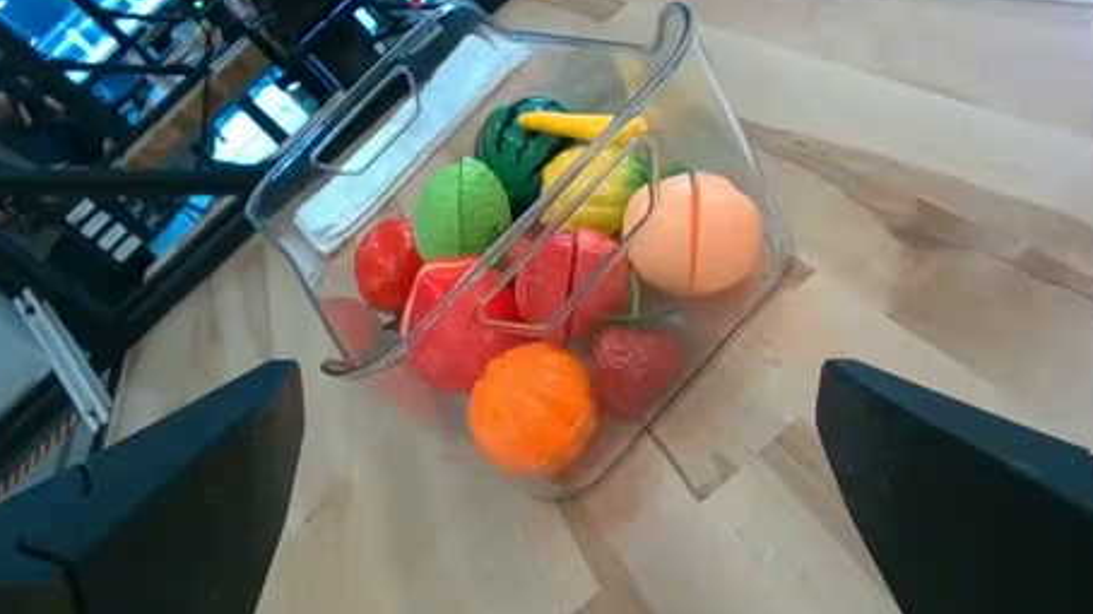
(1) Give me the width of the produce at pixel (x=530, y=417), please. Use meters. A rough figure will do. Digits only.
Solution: 0.05
